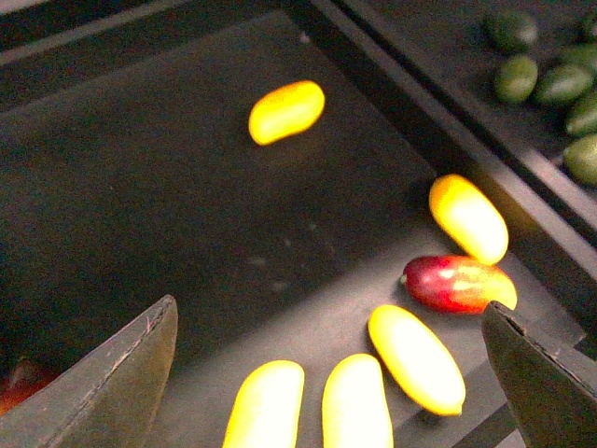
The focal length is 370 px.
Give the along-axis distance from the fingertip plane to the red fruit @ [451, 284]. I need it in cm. 23.9 cm
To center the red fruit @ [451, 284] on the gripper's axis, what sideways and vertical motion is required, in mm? right by 155 mm / down by 181 mm
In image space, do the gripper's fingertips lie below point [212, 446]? no
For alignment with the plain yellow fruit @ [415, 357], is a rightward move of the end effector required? yes
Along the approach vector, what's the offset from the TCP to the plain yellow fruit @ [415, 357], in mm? 170 mm
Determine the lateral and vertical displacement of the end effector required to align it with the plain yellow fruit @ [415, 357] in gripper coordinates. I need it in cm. right by 10.4 cm / down by 21.5 cm
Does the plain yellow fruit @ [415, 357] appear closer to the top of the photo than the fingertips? no
